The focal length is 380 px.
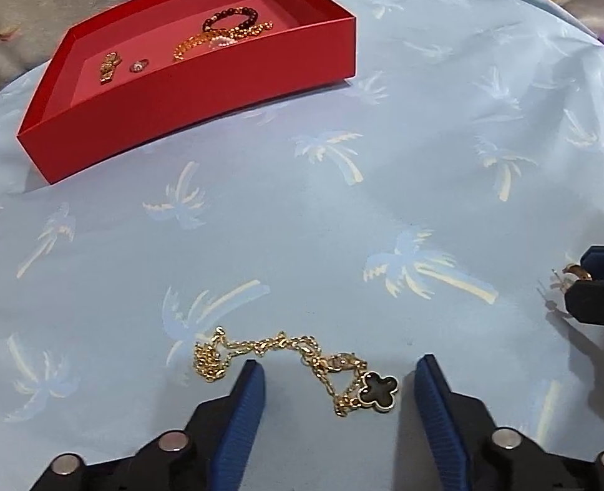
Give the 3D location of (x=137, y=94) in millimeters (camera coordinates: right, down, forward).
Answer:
(-105, -96, 214)

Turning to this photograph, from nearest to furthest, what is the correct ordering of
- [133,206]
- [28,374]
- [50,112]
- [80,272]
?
[28,374] → [80,272] → [133,206] → [50,112]

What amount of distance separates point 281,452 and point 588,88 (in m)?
0.364

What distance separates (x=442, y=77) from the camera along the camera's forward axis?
0.266 m

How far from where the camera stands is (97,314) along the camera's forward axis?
151 mm

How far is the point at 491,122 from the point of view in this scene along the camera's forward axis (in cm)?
22.4

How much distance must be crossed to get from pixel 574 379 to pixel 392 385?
70 millimetres

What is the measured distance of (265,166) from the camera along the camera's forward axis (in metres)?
0.209

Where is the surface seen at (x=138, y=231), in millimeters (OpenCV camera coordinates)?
(-84, -8, 184)

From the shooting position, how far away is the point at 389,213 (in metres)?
0.175

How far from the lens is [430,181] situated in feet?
0.616

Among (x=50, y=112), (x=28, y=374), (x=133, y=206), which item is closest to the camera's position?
(x=28, y=374)

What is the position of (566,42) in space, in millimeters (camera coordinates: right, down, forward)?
(314, -258, 337)

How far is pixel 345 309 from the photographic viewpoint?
14.2 centimetres

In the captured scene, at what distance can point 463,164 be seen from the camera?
19.6 centimetres

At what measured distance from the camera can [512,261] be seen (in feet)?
0.485

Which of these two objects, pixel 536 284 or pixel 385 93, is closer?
pixel 536 284

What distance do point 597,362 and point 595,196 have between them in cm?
10.9

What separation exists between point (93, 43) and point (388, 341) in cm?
44.9

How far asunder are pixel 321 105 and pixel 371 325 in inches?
6.74

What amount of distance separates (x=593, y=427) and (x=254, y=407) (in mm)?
117

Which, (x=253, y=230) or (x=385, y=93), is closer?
(x=253, y=230)
